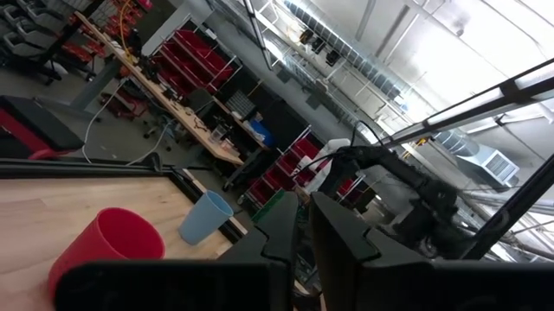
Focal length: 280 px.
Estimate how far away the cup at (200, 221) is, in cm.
57.5
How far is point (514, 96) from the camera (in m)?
1.644
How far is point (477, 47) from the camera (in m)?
2.536
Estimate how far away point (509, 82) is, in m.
1.667
